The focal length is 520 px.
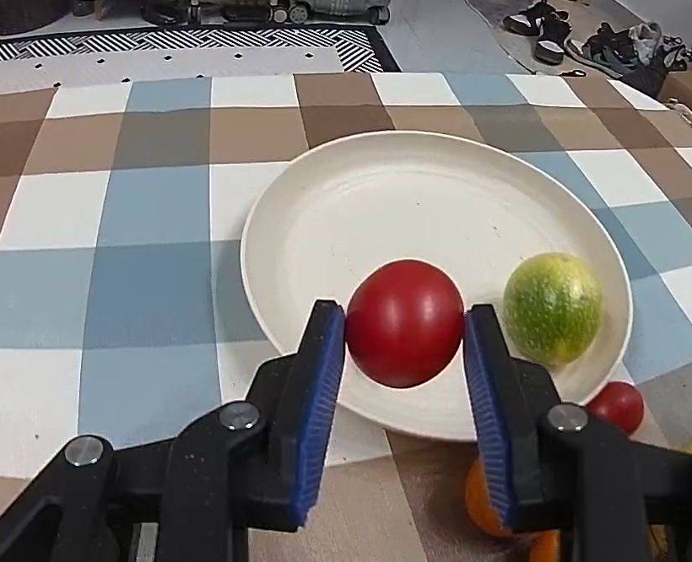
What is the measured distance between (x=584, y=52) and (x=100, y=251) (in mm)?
1805

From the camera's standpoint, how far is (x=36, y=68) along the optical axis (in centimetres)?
121.5

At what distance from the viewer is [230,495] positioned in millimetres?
73

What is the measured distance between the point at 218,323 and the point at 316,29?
1.483 m

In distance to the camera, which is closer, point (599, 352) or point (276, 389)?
point (276, 389)

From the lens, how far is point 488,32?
65.56 inches

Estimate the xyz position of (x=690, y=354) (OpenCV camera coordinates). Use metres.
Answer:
(0.194, 0.051, 0.250)

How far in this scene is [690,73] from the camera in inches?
49.45

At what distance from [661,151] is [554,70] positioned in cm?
128.6

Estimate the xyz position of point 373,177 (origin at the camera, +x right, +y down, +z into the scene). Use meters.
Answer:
(0.016, -0.062, 0.309)

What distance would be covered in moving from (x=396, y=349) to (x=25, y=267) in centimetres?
22.9

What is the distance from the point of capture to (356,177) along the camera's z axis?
1.003 ft

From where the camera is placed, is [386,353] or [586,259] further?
[586,259]

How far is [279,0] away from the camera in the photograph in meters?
1.497

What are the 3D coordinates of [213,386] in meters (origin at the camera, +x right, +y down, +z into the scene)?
(-0.059, 0.048, 0.224)

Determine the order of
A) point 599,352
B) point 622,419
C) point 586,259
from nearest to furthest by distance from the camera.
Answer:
point 622,419
point 599,352
point 586,259

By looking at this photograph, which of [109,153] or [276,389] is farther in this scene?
[109,153]

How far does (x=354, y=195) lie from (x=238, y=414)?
0.738 feet

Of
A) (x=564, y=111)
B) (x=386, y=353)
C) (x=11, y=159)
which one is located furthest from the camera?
(x=564, y=111)

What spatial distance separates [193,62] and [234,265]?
123.0 centimetres

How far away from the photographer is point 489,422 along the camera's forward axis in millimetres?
93

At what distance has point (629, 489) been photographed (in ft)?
0.214

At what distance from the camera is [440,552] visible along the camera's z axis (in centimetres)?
18.5
